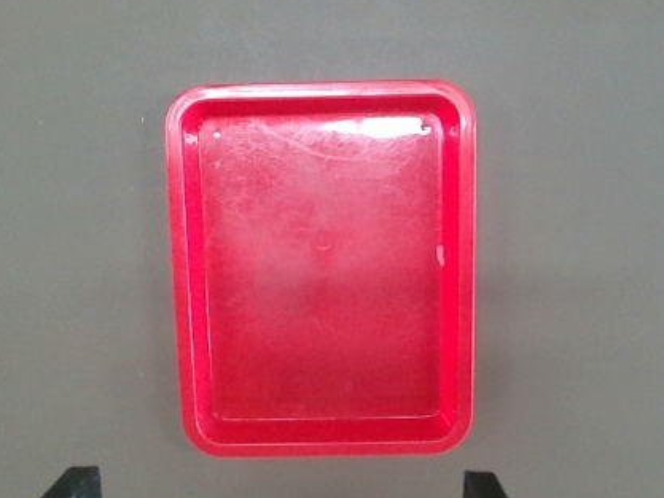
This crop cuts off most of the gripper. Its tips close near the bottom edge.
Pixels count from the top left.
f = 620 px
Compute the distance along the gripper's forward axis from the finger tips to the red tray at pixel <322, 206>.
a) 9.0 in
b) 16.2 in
b
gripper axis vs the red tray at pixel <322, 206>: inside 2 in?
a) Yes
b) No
b
